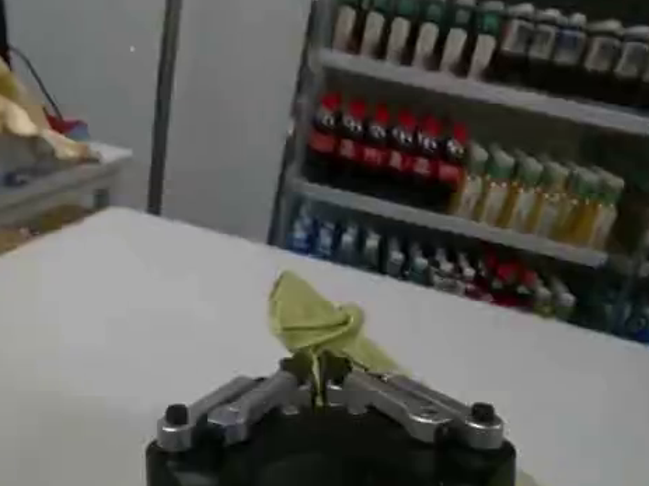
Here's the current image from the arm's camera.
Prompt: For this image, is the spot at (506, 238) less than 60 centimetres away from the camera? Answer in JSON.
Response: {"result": false}

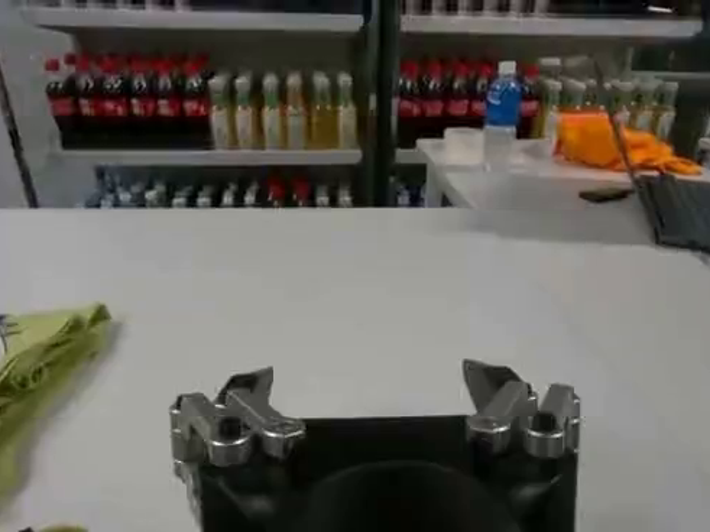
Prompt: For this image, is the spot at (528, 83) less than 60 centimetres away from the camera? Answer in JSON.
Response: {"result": false}

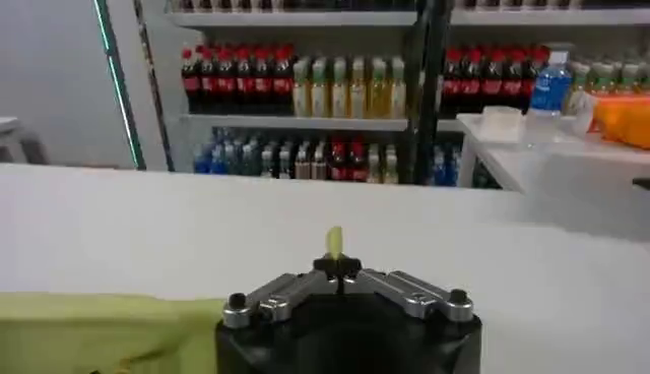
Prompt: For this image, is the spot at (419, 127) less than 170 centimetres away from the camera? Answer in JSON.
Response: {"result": true}

